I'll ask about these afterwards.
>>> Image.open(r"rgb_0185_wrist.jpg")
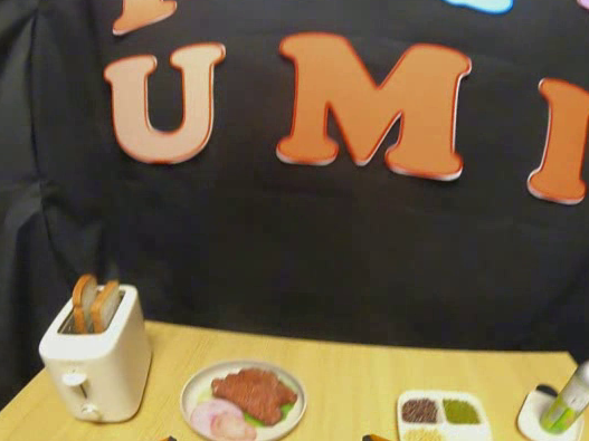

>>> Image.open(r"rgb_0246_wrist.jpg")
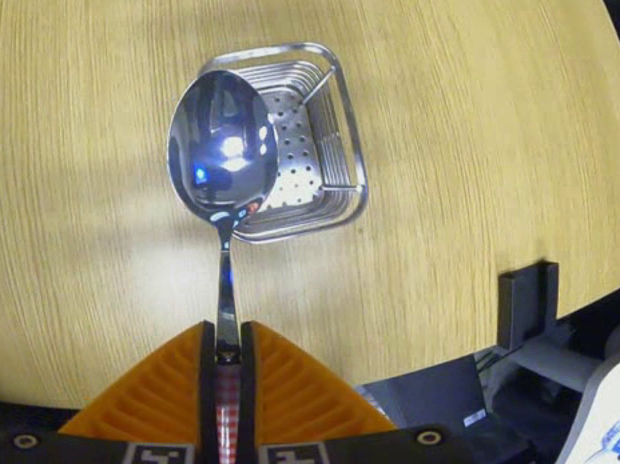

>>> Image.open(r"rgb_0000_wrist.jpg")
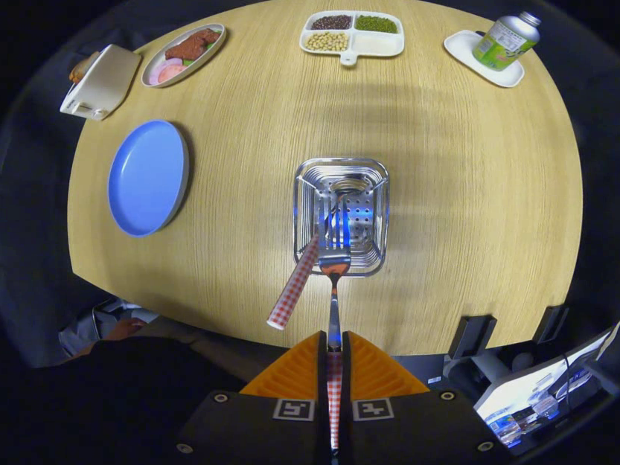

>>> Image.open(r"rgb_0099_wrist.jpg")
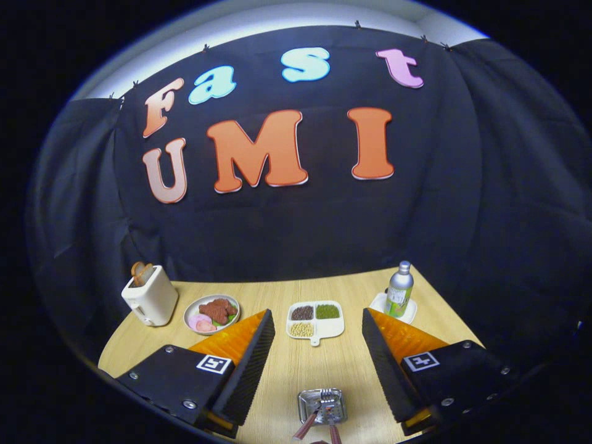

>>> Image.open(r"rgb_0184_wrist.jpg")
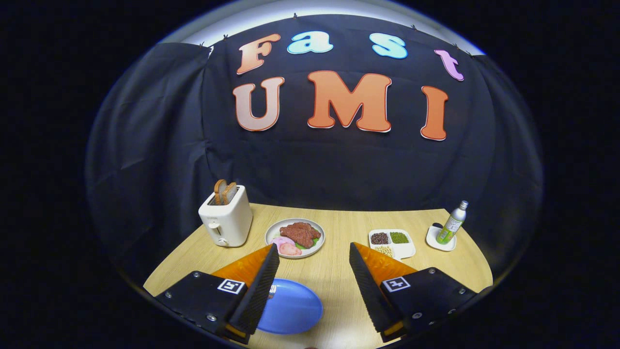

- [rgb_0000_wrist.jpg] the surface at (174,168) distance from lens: 313mm
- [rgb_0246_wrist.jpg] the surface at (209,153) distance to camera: 143mm
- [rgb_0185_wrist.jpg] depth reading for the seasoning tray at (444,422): 447mm
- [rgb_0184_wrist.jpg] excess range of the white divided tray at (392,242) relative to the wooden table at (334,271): 77mm
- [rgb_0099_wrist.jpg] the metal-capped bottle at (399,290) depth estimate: 393mm
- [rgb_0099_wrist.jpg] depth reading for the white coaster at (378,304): 499mm
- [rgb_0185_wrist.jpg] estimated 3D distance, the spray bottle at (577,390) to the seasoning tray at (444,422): 230mm
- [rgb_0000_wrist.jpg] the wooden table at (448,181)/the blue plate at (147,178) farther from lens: the blue plate
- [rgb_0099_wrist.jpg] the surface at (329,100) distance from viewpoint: 548mm
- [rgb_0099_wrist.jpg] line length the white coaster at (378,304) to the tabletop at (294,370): 317mm
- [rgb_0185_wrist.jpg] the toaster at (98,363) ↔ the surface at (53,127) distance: 698mm
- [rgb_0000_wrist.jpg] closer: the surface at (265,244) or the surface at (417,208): the surface at (417,208)
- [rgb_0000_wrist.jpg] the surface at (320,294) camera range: 299mm
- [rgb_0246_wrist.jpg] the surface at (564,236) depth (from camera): 338mm
